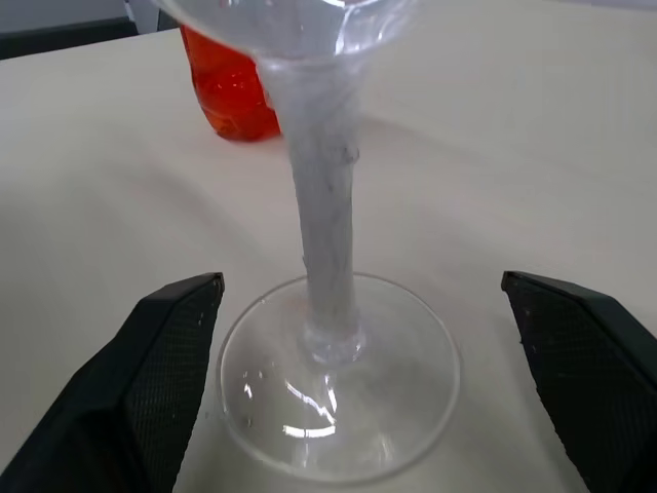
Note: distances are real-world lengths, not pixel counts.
(1) Point 143,212 is how far from point 473,406?
Solution: 6.0 in
(2) Please report the distance between the lens and point 473,406.
Solution: 3.7 in
(3) By how much does the camera's distance to point 143,212 exceed its distance to point 248,419?
Solution: 3.1 in
(4) Give me the range from the camera to point 392,440.
Solution: 3.7 in
(5) What's the depth of point 389,301 in this frame?
Solution: 4.8 in
(6) In the actual world, point 286,318 is how far from point 389,301?
Solution: 1.2 in
